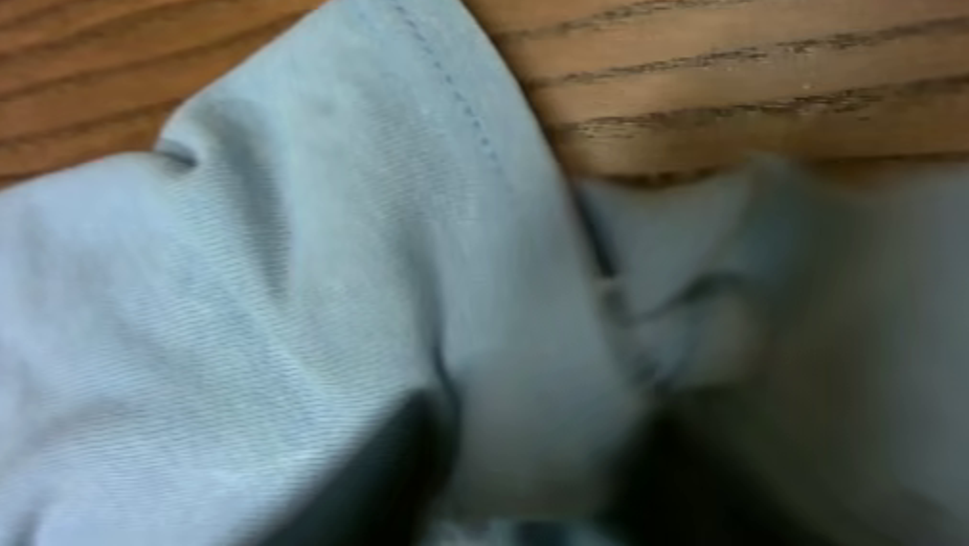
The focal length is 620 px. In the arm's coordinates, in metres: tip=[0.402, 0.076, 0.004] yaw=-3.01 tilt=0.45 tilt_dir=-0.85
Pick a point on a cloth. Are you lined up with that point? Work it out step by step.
Cloth: pixel (202, 299)
Spot straight below the gripper: (532, 416)
Offset right in the image ≈ -0.067 m
Offset up in the image ≈ 0.013 m
Image right, in the arm's axes = (cos(yaw), sin(yaw)) = (cos(-3.01), sin(-3.01)) = (-0.991, -0.131)
Image up, in the arm's axes = (-sin(yaw), cos(yaw)) = (0.131, -0.991)
Move = offset right × image right + offset up × image up = -0.067 × (-0.991, -0.131) + 0.013 × (0.131, -0.991) = (0.068, -0.004) m
New position = tip + move = (0.402, 0.076) + (0.068, -0.004) = (0.470, 0.072) m
Distance to move = √(0.068² + (-0.004)²) = 0.068 m
Lined up (within 0.02 m)? 0.068 ≥ 0.02, so no
